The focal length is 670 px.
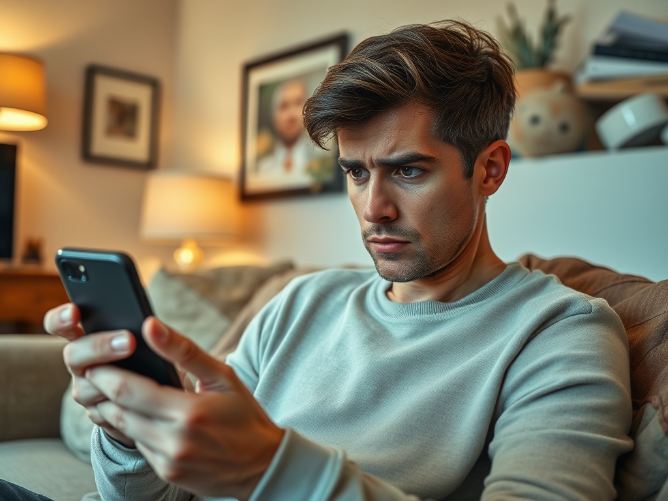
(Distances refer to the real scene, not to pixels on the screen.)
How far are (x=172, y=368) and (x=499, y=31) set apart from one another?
1903 millimetres

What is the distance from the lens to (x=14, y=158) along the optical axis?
10.4ft

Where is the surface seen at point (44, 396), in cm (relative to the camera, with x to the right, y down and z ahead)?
(-75, 38, 173)

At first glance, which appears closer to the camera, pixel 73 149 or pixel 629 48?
pixel 629 48

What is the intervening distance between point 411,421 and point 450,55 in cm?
54

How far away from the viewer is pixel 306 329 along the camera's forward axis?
1111 mm

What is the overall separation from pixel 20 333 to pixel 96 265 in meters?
2.75

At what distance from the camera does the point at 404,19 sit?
2.60m

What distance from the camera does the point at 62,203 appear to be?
3412 millimetres

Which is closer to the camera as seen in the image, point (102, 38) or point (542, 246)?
point (542, 246)

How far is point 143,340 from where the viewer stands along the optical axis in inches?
24.8

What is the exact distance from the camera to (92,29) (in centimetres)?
353

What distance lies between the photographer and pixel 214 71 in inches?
141

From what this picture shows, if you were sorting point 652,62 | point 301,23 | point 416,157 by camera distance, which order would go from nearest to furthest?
point 416,157 → point 652,62 → point 301,23

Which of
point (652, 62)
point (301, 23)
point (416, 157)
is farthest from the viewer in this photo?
point (301, 23)

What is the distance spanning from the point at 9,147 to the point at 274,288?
2035 mm

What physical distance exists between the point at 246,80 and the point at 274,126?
347 millimetres

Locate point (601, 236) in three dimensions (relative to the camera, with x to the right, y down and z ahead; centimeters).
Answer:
(71, -4, 176)

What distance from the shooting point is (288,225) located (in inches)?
122

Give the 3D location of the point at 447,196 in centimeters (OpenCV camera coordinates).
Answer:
(17, -8, 100)

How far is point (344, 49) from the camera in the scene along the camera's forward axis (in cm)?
280

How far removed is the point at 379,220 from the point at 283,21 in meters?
2.42

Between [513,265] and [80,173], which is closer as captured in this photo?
[513,265]
